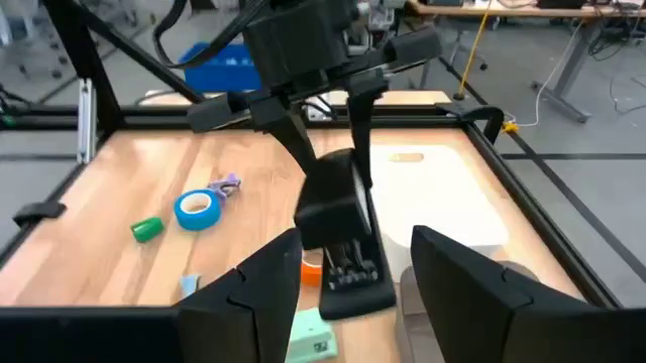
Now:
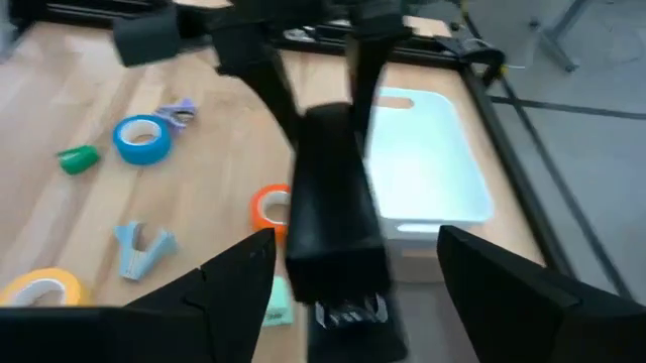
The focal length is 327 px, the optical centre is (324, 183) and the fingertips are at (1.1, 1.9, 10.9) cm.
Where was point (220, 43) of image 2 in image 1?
[255, 111]
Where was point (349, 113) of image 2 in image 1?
[352, 153]
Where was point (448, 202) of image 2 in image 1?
[464, 233]
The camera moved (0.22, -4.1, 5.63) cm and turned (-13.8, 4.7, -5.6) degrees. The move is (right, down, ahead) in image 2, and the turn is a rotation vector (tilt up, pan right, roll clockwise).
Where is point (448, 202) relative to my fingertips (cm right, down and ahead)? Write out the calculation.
Same point in image 1: (464, 233)
Lens distortion: small
Without the rotation = (464, 233) rotated by (13.8, -4.7, 5.6) degrees = (430, 165)
Shift in y = 165 - 202 = -37 px
Pixels from centre = 165 - 183 = -18 px
Depth = (focal length × move down - pixels from centre × move ahead) / shift = (327 × (-4.1) - (-18) × 5.63) / (-37) = (-1340.7 - (-101.34)) / (-37) = -1239.36 / (-37) = 33.5 cm
Right of the camera = (x - centre x) × depth / focal length = (448 - 324) × 33.5 / 327 = 12.7 cm
Down from the camera = (y - centre y) × depth / focal length = (202 - 183) × 33.5 / 327 = 1.9 cm
Offset = (right, down, depth) - fingertips = (12.7, 1.9, 33.5) - (1.1, 1.9, 10.9) = (11.6, 0.0, 22.6) cm
If I closed now, would that point be between the fingertips? no
